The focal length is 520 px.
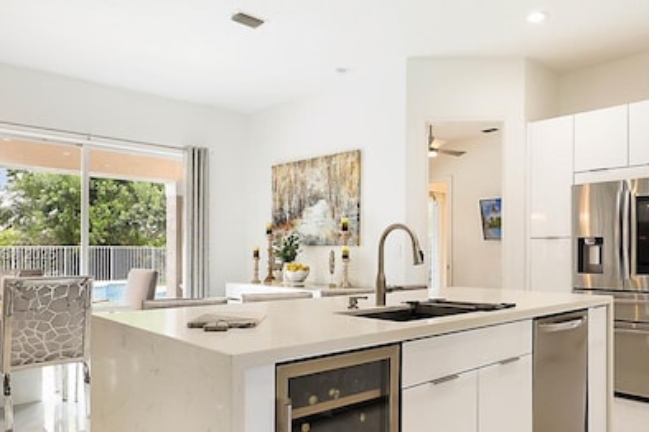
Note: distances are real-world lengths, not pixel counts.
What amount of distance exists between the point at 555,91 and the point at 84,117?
501cm

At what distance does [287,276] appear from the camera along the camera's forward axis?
19.0 ft

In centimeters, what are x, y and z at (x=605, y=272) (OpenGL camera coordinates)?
(225, -45, -392)

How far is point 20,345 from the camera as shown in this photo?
338cm

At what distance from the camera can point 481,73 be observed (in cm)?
491

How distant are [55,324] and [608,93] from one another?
5.06m

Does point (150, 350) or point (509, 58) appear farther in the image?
point (509, 58)

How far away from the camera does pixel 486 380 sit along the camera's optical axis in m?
1.89

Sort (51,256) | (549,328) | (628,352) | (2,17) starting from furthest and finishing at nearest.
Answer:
(51,256) > (2,17) > (628,352) > (549,328)

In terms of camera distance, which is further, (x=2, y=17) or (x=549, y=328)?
(x=2, y=17)

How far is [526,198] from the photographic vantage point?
15.4ft

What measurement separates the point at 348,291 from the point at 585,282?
207 centimetres

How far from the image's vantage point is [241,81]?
5.84 metres

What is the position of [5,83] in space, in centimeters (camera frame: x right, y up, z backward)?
(-309, 128, -551)

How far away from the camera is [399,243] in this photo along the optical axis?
16.4 ft

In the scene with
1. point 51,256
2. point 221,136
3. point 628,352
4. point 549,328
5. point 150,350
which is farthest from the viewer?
point 221,136

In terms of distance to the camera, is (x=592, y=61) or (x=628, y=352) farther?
(x=592, y=61)

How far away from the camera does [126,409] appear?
5.47 feet

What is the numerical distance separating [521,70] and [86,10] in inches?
145

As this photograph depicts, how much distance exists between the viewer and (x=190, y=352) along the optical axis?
135cm

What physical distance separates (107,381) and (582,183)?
12.7 feet

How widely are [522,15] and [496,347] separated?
3.04 metres

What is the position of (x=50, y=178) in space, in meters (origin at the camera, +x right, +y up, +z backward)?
(-2.95, 0.38, -5.97)
